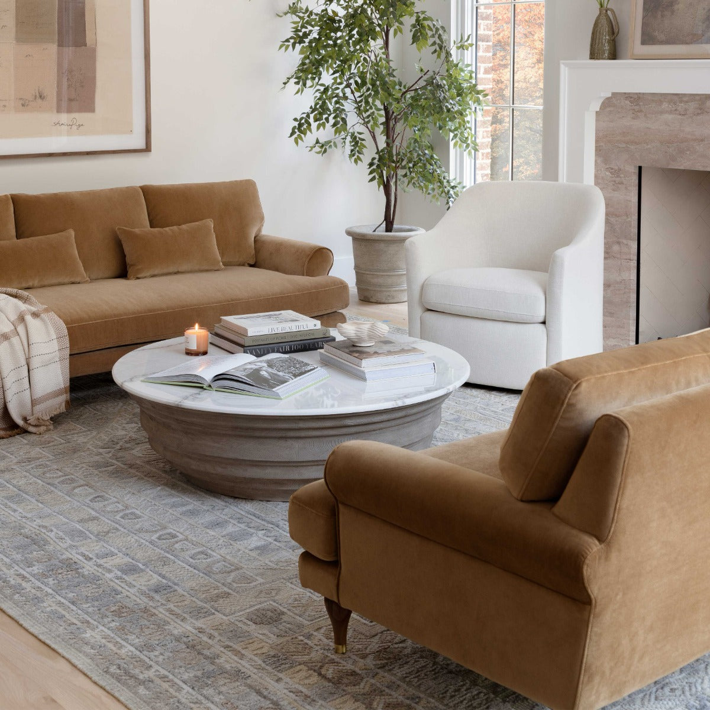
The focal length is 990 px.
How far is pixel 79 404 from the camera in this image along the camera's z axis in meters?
4.20

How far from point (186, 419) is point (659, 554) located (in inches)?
66.2

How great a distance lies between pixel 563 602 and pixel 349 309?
14.5 feet

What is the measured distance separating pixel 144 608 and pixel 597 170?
3.64 meters

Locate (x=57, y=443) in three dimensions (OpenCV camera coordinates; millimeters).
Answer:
(-1113, 331, 3709)

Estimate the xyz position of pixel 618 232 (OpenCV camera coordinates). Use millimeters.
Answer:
(1363, -635, 5133)

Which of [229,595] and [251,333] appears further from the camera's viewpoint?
[251,333]

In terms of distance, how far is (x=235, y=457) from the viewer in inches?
120

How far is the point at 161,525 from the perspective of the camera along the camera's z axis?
297cm

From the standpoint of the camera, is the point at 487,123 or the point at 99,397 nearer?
the point at 99,397

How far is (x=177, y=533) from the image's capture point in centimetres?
290

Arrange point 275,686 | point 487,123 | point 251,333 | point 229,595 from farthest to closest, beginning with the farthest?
point 487,123
point 251,333
point 229,595
point 275,686

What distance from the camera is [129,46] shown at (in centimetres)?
534

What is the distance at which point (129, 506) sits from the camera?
10.2ft

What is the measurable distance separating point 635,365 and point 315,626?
3.50ft

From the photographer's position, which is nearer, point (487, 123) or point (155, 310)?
point (155, 310)

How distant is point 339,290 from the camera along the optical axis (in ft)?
16.0

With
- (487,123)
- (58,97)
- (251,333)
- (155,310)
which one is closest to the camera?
(251,333)

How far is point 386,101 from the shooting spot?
5695 millimetres

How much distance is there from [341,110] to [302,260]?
4.08 ft

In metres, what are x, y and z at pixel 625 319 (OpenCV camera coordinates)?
(1.41, -0.19, 5.18)

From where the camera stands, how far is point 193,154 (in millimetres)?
5801

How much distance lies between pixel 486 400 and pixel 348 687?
2.23 metres
